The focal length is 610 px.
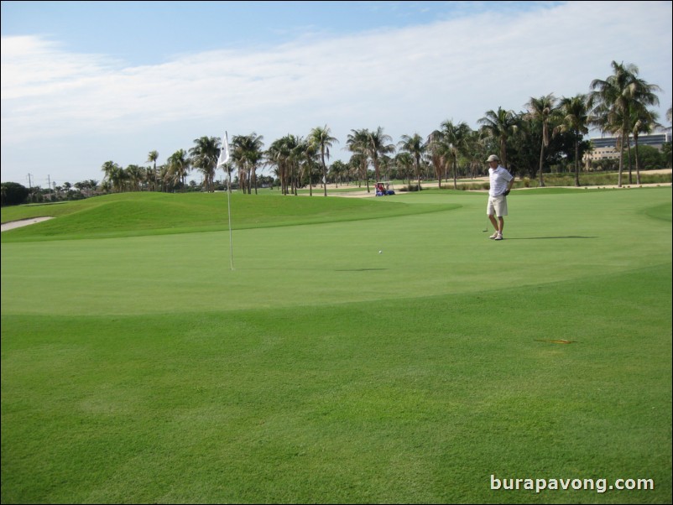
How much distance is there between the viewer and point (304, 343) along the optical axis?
5.64m

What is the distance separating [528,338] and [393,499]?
2866mm

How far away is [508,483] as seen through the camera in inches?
117

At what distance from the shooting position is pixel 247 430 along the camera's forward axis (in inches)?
146

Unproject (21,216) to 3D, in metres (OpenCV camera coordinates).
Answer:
(-2.45, -0.28, 4.76)

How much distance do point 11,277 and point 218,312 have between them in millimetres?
4625

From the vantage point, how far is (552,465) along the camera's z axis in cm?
309

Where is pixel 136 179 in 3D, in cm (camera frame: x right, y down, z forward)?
(-2057, -746, 6284)

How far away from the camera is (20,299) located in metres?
8.16

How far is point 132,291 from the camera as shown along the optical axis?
28.9ft

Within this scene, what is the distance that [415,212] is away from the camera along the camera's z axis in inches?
1248

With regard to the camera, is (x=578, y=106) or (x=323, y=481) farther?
(x=578, y=106)

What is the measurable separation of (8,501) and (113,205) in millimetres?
30961

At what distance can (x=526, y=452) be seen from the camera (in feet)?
10.7

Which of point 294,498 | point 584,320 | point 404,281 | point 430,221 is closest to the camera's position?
point 294,498

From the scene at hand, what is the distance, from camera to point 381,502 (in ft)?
9.55

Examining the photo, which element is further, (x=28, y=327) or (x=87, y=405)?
(x=28, y=327)

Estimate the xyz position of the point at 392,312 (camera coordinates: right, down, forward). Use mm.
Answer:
(621, 667, 6801)

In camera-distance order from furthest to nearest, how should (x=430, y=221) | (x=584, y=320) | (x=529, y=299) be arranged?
(x=430, y=221), (x=529, y=299), (x=584, y=320)

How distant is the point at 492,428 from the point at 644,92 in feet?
13.2

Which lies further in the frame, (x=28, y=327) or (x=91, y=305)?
(x=91, y=305)

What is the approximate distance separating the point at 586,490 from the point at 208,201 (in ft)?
138

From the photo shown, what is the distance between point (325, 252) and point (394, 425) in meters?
9.91
